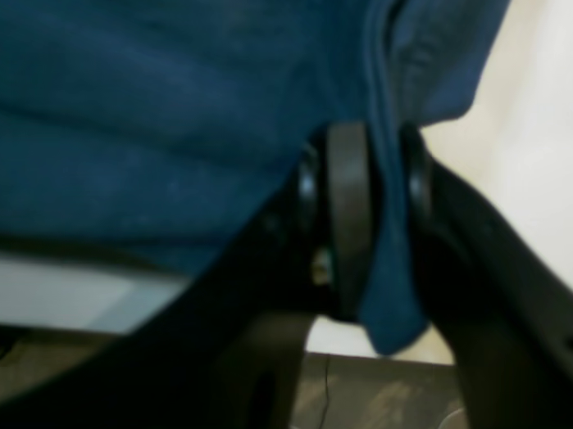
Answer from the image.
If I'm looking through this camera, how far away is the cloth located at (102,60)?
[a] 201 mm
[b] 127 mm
b
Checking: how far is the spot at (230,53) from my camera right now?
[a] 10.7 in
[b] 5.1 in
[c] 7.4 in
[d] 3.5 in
b
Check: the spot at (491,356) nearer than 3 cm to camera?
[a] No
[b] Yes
a
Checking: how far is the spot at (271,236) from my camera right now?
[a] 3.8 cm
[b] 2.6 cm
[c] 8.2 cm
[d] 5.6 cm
c
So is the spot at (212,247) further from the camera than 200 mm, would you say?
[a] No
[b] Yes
a
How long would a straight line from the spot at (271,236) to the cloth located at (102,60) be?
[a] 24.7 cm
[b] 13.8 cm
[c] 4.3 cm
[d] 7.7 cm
d
